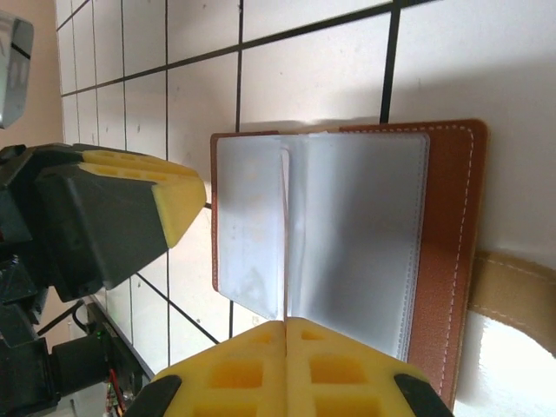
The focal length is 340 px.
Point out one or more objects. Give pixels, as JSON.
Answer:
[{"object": "thin clear sleeve leaf", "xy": [286, 235]}]

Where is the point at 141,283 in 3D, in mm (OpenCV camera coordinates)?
(-145, 76, 362)

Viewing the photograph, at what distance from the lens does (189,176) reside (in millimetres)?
189

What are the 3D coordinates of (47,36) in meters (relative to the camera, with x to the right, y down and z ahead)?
(-0.382, -0.292, 0.564)

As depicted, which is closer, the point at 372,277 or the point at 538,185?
the point at 538,185

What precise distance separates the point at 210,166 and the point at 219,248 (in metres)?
0.05

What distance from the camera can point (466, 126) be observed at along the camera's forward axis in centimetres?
10.6

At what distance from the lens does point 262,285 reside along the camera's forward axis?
7.23 inches

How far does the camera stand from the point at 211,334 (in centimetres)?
25.7

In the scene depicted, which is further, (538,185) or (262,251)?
(262,251)

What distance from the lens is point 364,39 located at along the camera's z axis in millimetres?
138

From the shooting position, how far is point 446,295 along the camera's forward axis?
116 mm

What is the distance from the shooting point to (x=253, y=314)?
0.21 metres

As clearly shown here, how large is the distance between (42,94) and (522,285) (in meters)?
0.71

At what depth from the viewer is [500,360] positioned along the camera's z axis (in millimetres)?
112

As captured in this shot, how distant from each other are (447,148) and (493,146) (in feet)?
0.04

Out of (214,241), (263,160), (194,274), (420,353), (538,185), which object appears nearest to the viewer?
(538,185)

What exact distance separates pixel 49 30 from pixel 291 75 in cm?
59.7
